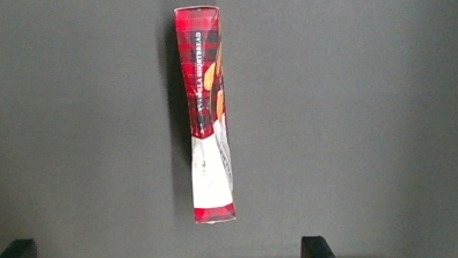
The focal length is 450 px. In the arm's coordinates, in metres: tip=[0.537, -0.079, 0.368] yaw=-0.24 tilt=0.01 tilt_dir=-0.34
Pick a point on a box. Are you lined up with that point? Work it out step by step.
Box: at (208, 115)
Going straight down, the gripper lands at: (182, 90)
Error right in the picture ≈ 0.026 m
Error up in the picture ≈ -0.008 m
Picture right, in the arm's axes = (cos(yaw), sin(yaw)) = (cos(-0.24), sin(-0.24)) = (0.971, -0.238)
Picture up, in the arm's axes = (-sin(yaw), cos(yaw)) = (0.238, 0.971)
Move = error right · picture right + error up · picture up = 0.026 · (0.971, -0.238) + (-0.008) · (0.238, 0.971) = (0.023, -0.014) m
Target = tip + move = (0.537, -0.079) + (0.023, -0.014) = (0.560, -0.093) m
Distance to move = √(0.023² + (-0.014)²) = 0.027 m
Lined up (within 0.02 m)? 0.027 ≥ 0.02, so no
